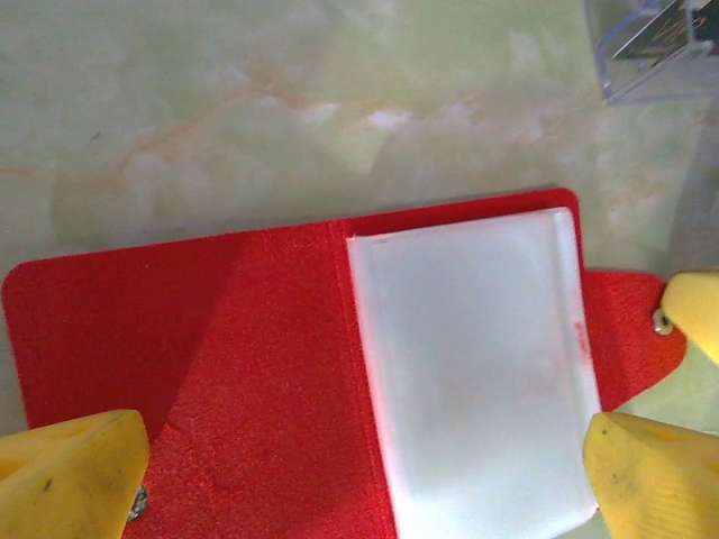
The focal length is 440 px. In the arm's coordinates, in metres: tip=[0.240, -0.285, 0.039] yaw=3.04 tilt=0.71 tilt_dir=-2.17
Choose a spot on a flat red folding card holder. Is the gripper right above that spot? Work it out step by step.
Flat red folding card holder: at (225, 359)
Where the gripper would land: (332, 390)
Offset right in the image ≈ -0.028 m
Offset up in the image ≈ 0.008 m
Image right, in the arm's axes = (cos(yaw), sin(yaw)) = (cos(3.04), sin(3.04)) = (-0.995, 0.101)
Image up, in the arm's axes = (-sin(yaw), cos(yaw)) = (-0.101, -0.995)
Move = offset right * image right + offset up * image up = -0.028 * (-0.995, 0.101) + 0.008 * (-0.101, -0.995) = (0.027, -0.011) m
Goal = tip + move = (0.240, -0.285) + (0.027, -0.011) = (0.267, -0.296) m
Length of the move = sqrt(0.027^2 + (-0.011)^2) = 0.029 m
Lined up (within 0.02 m)? 0.029 >= 0.02, so no
